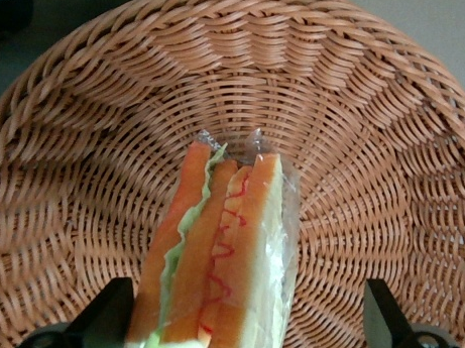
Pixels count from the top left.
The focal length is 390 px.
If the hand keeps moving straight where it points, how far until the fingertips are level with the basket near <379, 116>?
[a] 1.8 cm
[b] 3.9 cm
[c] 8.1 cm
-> [c]
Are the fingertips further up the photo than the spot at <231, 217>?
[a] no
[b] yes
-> [a]
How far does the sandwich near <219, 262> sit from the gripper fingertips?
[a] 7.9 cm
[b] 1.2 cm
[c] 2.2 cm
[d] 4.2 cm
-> [c]
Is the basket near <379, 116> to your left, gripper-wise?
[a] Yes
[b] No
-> [b]
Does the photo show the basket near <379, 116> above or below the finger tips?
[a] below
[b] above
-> [b]
